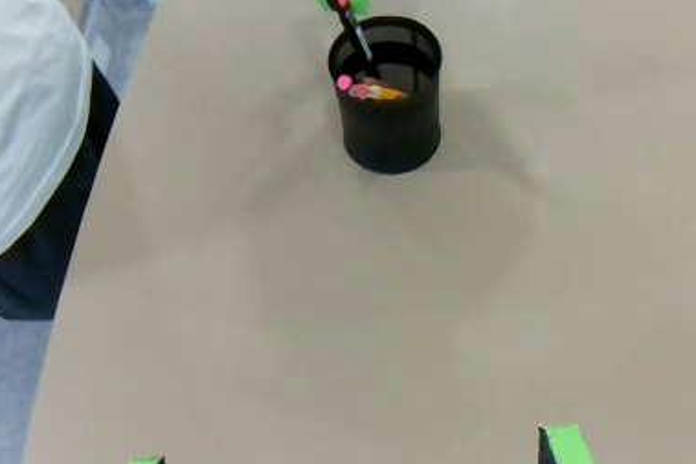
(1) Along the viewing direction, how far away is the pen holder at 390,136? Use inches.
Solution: 19.3 in
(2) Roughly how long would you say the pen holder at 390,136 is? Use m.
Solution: 0.124 m
